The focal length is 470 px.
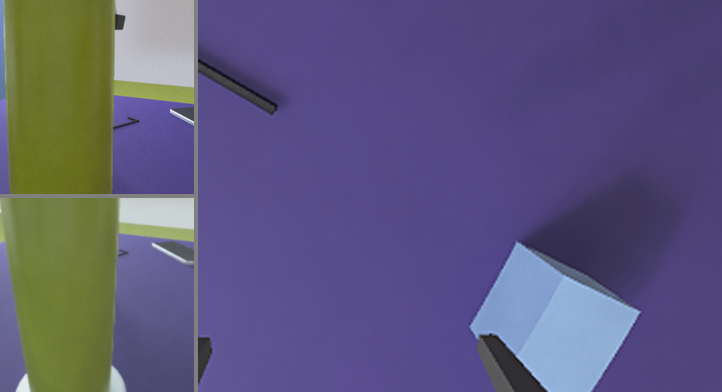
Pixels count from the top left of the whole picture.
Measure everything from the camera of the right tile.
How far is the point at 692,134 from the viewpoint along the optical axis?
21.1 centimetres

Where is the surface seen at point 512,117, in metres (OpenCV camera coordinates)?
(0.021, -0.030, 0.182)

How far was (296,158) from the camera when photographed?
16.1 centimetres

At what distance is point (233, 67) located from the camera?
14.8 cm

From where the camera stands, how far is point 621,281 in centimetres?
21.3

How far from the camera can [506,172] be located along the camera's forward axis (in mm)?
185

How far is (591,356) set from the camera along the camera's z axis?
16.5cm

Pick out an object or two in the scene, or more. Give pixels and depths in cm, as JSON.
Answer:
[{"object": "cube", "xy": [554, 322], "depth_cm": 15.7}]

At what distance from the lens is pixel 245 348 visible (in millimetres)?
168

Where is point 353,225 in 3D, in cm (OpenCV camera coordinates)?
(-4.0, 1.1, 17.2)

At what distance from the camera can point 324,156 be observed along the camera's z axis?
16.4cm
